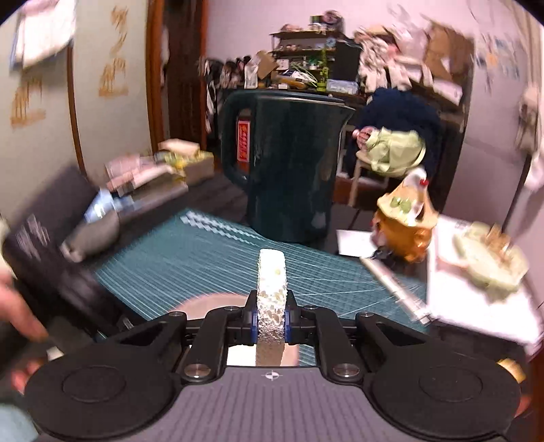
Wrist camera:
Ranking the surface at [265, 71] and the surface at [109, 150] by distance from the camera, which comes out farther? Tell me briefly.

The farther one is the surface at [265, 71].

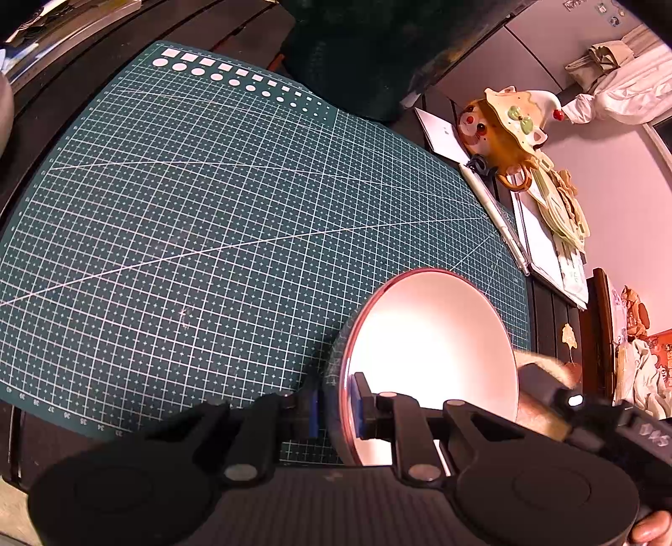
Ranking the surface at [195, 131] and the surface at [175, 280] by distance from the camera, which comes out farther? Tell me briefly.

The farther one is the surface at [195, 131].

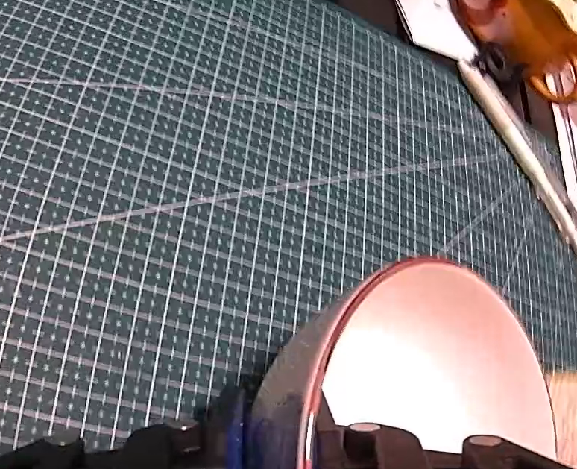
Ranking the surface at [470, 195] and the surface at [44, 379] by distance from the camera, which comes out farther? Tell me briefly.

The farther one is the surface at [470, 195].

